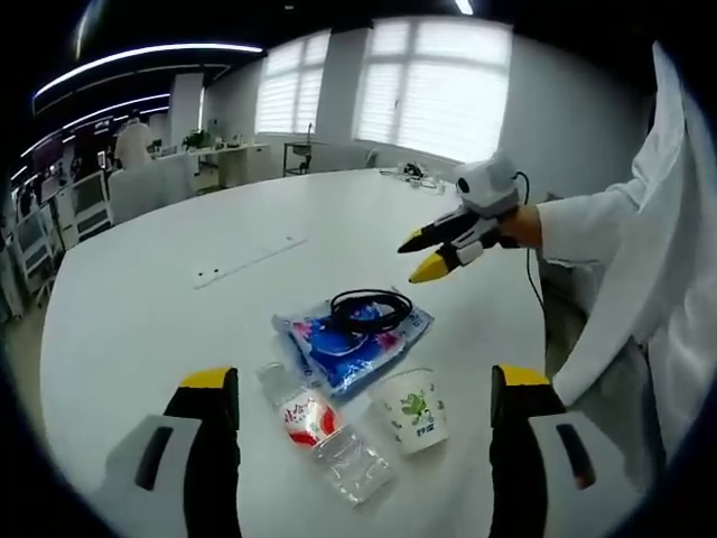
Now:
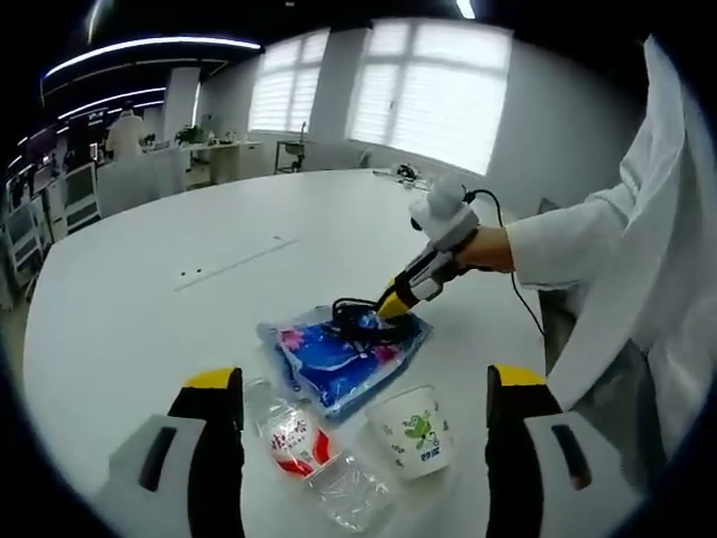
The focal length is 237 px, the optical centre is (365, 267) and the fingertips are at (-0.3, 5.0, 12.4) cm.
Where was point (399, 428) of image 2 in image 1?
[397, 405]
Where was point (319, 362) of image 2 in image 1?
[328, 348]
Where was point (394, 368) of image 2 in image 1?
[396, 353]
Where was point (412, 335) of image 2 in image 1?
[414, 325]
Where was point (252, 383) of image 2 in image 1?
[268, 367]
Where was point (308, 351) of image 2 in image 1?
[318, 339]
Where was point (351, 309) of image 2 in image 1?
[355, 302]
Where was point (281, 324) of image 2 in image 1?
[293, 316]
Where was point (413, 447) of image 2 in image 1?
[410, 423]
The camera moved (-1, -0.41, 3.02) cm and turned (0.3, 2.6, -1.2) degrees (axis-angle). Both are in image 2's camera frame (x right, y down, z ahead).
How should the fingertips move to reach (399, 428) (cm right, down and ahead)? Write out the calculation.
In image 1: (397, 405)
Lens distortion: too large to triangulate
Estimated depth ≈ 16.3 cm
Right of the camera ≈ 2.8 cm
Down from the camera ≈ 13.5 cm
From the fingertips = (right, down, depth) − fingertips = (2.8, 13.5, 16.3) − (-0.3, 5.0, 12.4) = (3.1, 8.5, 3.9) cm
Between the fingers? no
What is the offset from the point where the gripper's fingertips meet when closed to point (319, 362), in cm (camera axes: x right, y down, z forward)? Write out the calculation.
In image 1: (328, 348)
Lens distortion: too large to triangulate
Estimated depth ≈ 22.8 cm
Right of the camera ≈ -4.7 cm
Down from the camera ≈ 9.8 cm
From the fingertips = (right, down, depth) − fingertips = (-4.7, 9.8, 22.8) − (-0.3, 5.0, 12.4) = (-4.4, 4.8, 10.4) cm
Between the fingers? no
